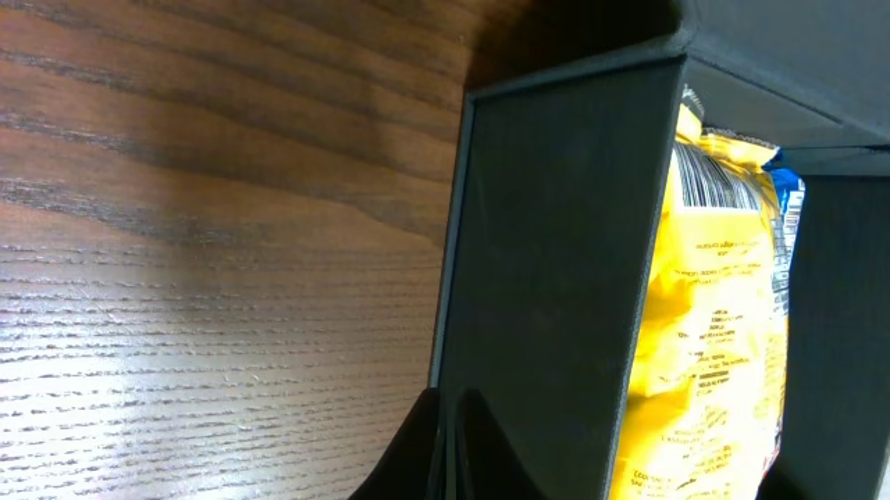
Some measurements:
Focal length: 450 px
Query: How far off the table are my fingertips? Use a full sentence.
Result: The fingertips are 6.6 cm off the table.
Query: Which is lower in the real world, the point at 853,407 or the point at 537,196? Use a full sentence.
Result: Of the point at 853,407 and the point at 537,196, the point at 537,196 is lower.
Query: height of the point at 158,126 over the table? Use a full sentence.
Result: Measured up from the table, the point at 158,126 is at 0.0 cm.
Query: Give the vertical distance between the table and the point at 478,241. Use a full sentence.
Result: The point at 478,241 is 1.5 cm above the table.
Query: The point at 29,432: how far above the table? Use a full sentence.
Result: Measured up from the table, the point at 29,432 is at 0.0 cm.
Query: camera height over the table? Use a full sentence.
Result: The camera is 14.2 cm above the table.
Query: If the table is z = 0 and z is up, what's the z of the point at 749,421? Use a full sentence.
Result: Relative to the table, the height of the point at 749,421 is 7.9 cm.
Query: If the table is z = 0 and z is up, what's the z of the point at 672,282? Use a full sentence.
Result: The point at 672,282 is 7.3 cm above the table.
